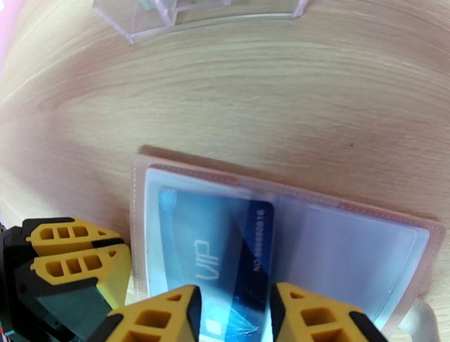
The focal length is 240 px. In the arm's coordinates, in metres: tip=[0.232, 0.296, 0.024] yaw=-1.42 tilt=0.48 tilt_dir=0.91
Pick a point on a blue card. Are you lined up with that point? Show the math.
Blue card: at (225, 247)
Spot straight below the gripper: (243, 285)
Gap right in the picture ≈ -0.008 m
Gap up in the picture ≈ 0.017 m
Picture right, in the arm's axes = (cos(yaw), sin(yaw)) = (cos(-1.42), sin(-1.42)) = (0.150, -0.989)
Picture up, in the arm's axes = (-sin(yaw), cos(yaw)) = (0.989, 0.150)
Move = gap right × picture right + gap up × picture up = -0.008 × (0.150, -0.989) + 0.017 × (0.989, 0.150) = (0.016, 0.010) m
Target = tip + move = (0.232, 0.296) + (0.016, 0.010) = (0.248, 0.306) m
Length of the move = √(0.016² + 0.010²) = 0.019 m
Lined up (within 0.02 m)? 0.019 < 0.02, so yes
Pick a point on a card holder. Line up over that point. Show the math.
Card holder: at (349, 252)
Spot straight below the gripper: (243, 285)
Gap right in the picture ≈ 0.045 m
Gap up in the picture ≈ 0.015 m
Picture right, in the arm's axes = (cos(yaw), sin(yaw)) = (cos(-1.42), sin(-1.42)) = (0.150, -0.989)
Picture up, in the arm's axes = (-sin(yaw), cos(yaw)) = (0.989, 0.150)
Move = gap right × picture right + gap up × picture up = 0.045 × (0.150, -0.989) + 0.015 × (0.989, 0.150) = (0.022, -0.042) m
Target = tip + move = (0.232, 0.296) + (0.022, -0.042) = (0.254, 0.254) m
Length of the move = √(0.022² + (-0.042)²) = 0.047 m
Lined up already (within 0.02 m)? 0.047 ≥ 0.02, so no
